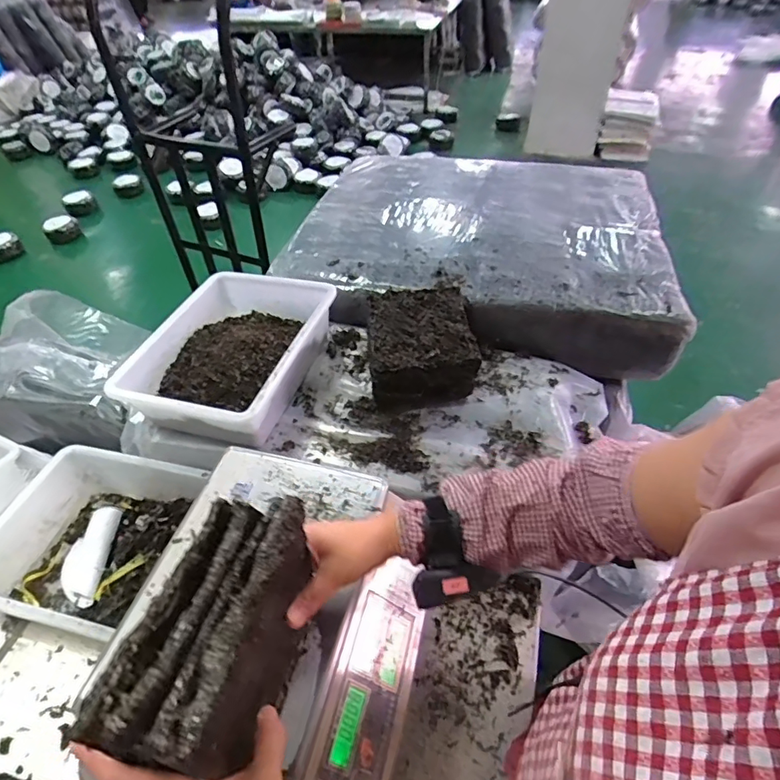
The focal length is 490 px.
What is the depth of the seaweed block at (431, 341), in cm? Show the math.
Edges: (424, 289), (424, 407)
Real span ~ 21.6 cm
Span in the image = 407 - 289 = 118 px
Distance = focal length * real span / span in the image = 490 * 21.6 / 118 = 89.7 cm
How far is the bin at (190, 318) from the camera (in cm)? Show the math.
Edges: (268, 275), (175, 430)
Real span ~ 33.3 cm
Span in the image = sqrt((268 - 175)**2 + (430 - 275)**2) = 181 px
Distance = focal length * real span / span in the image = 490 * 33.3 / 181 = 90.1 cm
